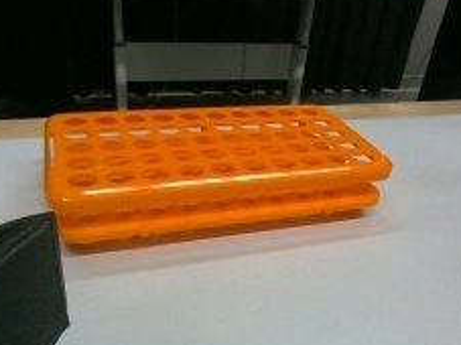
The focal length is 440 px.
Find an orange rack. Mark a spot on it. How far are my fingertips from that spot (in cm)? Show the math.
Where the fingertips would meet: at (275, 243), depth ≈ 11.4 cm
Orange rack: at (157, 171), depth ≈ 29.5 cm
Ahead = object depth - fingertip depth = 29.5 - 11.4 = 18.1 cm
Right of the fingertips ≈ -6.3 cm
Down from the fingertips ≈ -3.6 cm
Straight-line distance = √(ahead² + right² + down²) = √(18.1² + (-6.3)² + (-3.6)²) = 19.5 cm
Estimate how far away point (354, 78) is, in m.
2.585
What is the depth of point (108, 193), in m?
0.267
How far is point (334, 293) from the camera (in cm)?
27.7
